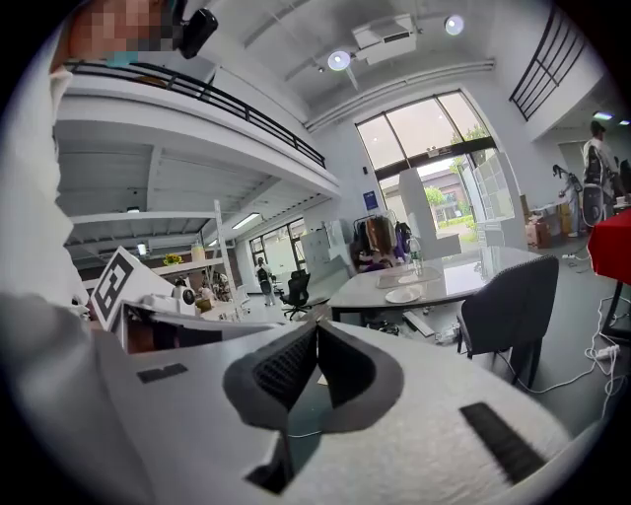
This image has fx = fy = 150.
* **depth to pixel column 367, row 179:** 3.31 m.
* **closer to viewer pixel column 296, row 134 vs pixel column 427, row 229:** Pixel column 427, row 229.
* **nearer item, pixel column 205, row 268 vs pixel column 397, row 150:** Pixel column 205, row 268.
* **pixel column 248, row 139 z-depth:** 1.50 m.
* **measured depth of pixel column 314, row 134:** 3.88 m.
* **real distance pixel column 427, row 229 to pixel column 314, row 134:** 4.19 m.
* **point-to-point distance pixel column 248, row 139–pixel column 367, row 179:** 2.76 m.
